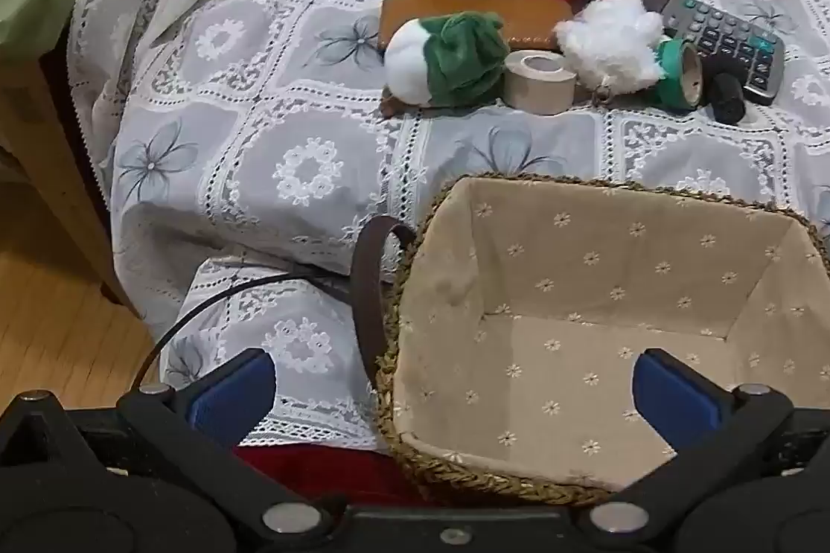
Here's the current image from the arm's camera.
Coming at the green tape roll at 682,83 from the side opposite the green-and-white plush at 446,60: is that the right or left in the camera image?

right

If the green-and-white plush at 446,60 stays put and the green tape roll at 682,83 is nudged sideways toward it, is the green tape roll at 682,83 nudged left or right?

left

